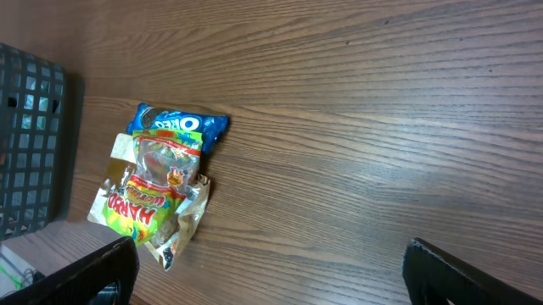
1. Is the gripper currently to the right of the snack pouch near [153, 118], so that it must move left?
Yes.
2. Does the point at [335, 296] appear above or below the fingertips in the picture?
Below.
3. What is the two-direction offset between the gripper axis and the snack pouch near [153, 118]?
Left: 0.181 m; down: 0.059 m.
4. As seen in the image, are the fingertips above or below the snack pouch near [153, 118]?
Below.
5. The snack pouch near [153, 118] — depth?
About 0.426 m.
